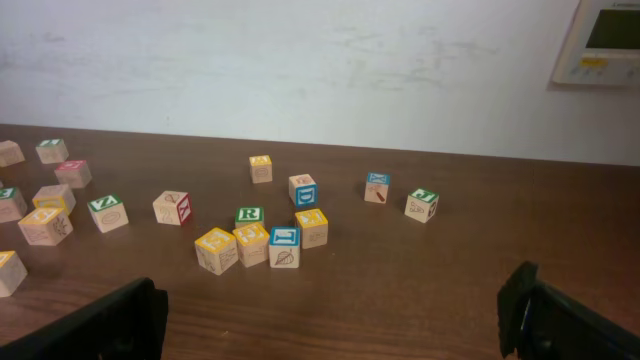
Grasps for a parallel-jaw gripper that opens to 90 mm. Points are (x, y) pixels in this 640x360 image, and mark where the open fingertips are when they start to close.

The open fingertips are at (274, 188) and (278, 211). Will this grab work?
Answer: No

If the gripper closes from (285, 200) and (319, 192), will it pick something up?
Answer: Yes

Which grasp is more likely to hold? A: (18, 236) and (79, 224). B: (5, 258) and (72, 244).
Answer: A

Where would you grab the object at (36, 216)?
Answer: [[13, 244], [81, 220]]

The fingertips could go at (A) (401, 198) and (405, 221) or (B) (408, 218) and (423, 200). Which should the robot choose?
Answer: B

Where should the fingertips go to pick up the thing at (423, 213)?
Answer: [[396, 202], [445, 219]]

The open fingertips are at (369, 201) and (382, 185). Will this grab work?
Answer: Yes

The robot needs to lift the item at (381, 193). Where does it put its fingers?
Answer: [[358, 189], [395, 196]]

